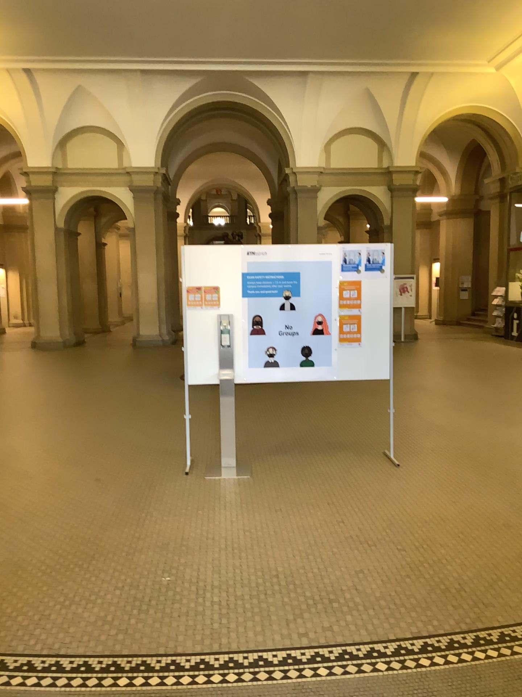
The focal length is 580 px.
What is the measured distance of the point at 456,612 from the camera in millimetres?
2742

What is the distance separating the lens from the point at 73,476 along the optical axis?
462 centimetres

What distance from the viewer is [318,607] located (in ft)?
9.19

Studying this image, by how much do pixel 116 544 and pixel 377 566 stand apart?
5.12 feet

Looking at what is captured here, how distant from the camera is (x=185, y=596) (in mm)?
2914

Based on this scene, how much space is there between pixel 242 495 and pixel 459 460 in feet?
6.10

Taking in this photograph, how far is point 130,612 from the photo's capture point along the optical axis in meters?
2.78

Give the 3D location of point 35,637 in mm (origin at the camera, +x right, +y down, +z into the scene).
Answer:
(-1014, 1336, 2600)

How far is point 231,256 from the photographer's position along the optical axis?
4949 mm

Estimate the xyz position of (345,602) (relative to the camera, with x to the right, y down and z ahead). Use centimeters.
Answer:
(42, 129, 285)

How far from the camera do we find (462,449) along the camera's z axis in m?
4.98

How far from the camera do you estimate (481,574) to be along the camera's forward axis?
10.1ft

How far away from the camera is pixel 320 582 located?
3.03 m

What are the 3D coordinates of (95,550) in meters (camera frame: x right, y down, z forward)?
(-0.99, 1.25, 3.45)

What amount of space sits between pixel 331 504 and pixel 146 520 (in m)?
1.30

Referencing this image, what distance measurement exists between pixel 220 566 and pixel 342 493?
53.7 inches
